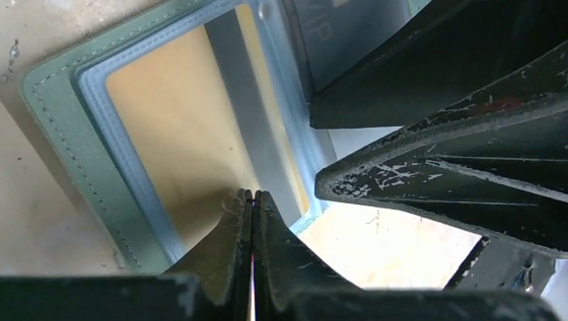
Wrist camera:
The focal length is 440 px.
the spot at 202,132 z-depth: 13.7 cm
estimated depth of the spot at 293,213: 17.1 cm
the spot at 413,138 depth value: 12.1 cm
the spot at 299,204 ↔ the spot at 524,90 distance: 9.0 cm
